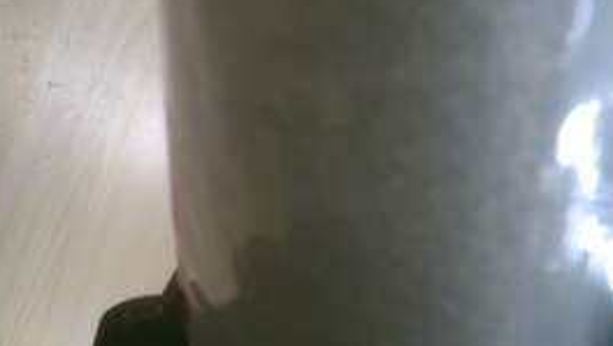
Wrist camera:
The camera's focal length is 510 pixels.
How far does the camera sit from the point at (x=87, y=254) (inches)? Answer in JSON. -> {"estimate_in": 11.1}
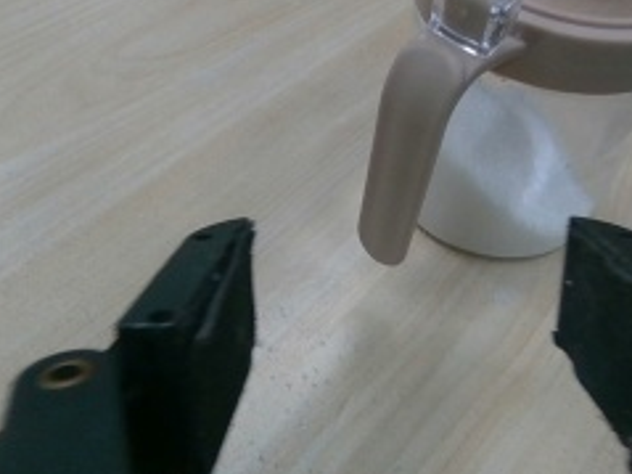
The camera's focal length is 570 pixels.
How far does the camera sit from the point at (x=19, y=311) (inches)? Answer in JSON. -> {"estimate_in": 7.2}
